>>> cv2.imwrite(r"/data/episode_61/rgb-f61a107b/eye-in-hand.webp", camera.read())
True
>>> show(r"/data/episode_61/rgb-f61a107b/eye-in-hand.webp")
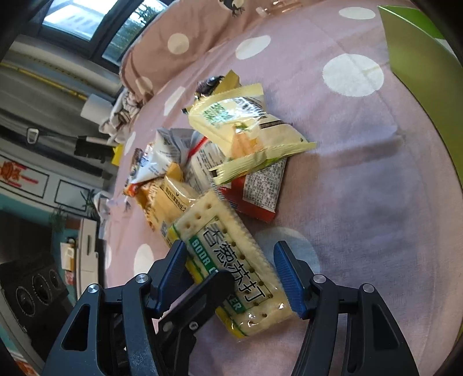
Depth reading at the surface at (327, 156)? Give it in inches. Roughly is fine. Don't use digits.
Five inches
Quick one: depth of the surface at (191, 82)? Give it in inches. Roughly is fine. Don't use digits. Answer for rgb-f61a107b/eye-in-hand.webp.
Twelve inches
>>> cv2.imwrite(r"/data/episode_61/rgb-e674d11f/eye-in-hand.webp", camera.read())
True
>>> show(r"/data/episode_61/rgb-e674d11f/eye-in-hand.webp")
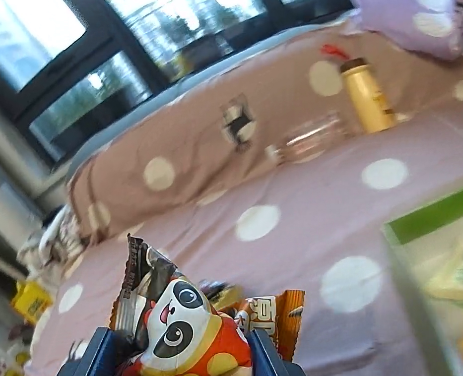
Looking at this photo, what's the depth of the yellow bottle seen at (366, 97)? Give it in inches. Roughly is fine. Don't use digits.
Twenty inches
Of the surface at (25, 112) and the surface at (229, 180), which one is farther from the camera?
The surface at (25, 112)
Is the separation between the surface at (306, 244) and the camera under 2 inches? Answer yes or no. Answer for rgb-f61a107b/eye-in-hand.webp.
No
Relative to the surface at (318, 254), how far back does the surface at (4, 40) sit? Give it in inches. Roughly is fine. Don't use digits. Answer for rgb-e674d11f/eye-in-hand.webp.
Twenty-six inches
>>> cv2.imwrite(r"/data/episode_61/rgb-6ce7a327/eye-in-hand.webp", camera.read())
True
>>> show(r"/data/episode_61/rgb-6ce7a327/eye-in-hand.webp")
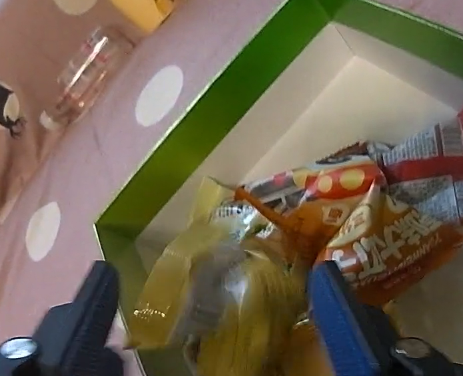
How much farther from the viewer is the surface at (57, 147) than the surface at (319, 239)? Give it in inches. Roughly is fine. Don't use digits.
Thirteen inches
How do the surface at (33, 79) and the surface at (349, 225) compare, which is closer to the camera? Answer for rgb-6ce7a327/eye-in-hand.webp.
The surface at (349, 225)
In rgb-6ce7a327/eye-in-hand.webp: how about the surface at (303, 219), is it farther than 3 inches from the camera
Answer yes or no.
Yes
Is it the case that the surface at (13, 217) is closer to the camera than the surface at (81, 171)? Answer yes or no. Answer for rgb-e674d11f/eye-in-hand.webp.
No
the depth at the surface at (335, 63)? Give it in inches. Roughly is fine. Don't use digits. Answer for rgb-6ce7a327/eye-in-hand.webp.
Ten inches
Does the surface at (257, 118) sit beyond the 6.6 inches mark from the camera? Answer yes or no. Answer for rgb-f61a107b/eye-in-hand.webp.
No
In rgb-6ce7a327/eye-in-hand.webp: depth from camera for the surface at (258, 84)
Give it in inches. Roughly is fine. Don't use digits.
Ten inches
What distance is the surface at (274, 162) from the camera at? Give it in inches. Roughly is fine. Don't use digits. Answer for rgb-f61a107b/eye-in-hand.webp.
Five inches
